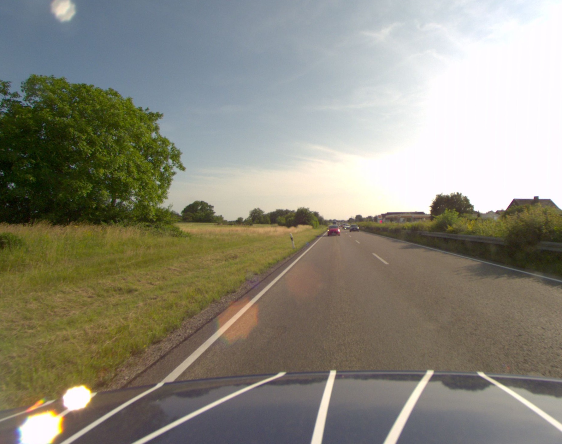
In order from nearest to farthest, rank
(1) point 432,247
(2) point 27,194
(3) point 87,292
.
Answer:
(3) point 87,292
(1) point 432,247
(2) point 27,194

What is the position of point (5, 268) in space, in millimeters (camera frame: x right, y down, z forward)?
(-7772, 1380, 10016)

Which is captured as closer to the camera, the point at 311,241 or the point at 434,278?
the point at 434,278

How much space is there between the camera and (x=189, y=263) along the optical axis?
43.8 feet

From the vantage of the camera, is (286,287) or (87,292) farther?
(87,292)

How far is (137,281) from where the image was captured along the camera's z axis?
9.99 m

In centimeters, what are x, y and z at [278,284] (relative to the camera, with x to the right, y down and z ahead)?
(2, 180, 837)

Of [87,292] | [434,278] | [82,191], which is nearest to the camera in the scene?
[434,278]

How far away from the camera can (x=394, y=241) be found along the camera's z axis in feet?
75.3

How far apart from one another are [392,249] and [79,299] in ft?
46.8

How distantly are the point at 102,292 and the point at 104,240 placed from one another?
9284mm

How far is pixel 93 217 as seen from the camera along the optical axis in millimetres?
21075

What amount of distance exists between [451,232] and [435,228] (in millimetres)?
2498

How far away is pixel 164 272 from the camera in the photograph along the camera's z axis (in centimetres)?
1137

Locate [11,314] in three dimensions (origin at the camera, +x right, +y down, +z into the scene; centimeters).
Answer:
(-508, 180, 663)

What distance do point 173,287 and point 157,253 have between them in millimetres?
6031

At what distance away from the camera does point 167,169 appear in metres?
25.5

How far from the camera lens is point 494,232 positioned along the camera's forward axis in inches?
459

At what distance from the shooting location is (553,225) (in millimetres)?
8198

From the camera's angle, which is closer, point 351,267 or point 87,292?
point 87,292

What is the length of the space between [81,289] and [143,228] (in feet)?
45.7

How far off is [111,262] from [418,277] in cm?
1071

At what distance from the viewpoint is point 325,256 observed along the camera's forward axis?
14.8 m
